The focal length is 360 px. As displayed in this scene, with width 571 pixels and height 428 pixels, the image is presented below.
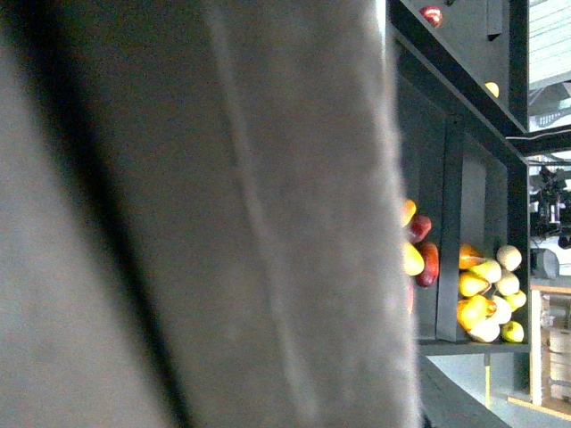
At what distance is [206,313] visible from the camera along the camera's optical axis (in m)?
0.081

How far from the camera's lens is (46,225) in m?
0.071

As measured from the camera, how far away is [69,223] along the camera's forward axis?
7.5 centimetres

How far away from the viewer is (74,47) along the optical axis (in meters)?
0.077

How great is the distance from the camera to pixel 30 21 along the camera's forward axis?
7.8 cm

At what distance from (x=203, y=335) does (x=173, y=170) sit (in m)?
0.038

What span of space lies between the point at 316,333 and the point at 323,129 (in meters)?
0.042

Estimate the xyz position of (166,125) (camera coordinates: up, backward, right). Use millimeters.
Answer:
(20, -75, -25)

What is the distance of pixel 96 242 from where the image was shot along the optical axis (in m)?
0.080

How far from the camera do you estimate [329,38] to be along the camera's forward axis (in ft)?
0.213

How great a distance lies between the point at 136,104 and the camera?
7.5 centimetres

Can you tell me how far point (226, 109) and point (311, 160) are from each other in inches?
0.79

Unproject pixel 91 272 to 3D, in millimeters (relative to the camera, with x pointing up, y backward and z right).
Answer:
(-12, -77, -42)

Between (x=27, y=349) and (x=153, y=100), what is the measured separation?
54mm

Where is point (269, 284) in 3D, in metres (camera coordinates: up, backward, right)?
(-0.014, -0.076, -0.003)

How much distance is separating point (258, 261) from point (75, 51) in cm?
6.1

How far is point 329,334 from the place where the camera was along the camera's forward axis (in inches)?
2.97
